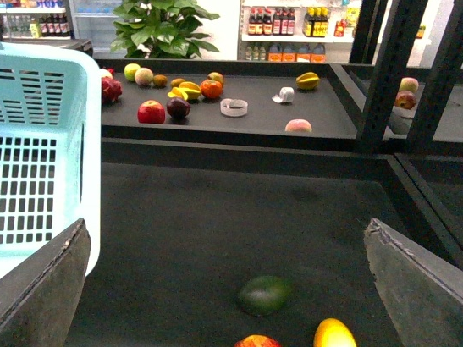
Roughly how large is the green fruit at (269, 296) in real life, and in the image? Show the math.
True size ≈ 8.1 cm
Endpoints: (238, 296), (288, 296)
Apparent size = 288 - 238 = 50 px
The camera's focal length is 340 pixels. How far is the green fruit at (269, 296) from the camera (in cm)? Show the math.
Distance from the camera = focal length × true size / apparent size = 340 × 8.1 / 50 = 55.1 cm
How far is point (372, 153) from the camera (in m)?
0.869
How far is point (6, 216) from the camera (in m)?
0.484
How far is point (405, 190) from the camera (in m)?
0.735
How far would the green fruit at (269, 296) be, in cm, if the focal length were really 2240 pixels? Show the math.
Distance from the camera = focal length × true size / apparent size = 2240 × 8.1 / 50 = 362.9 cm
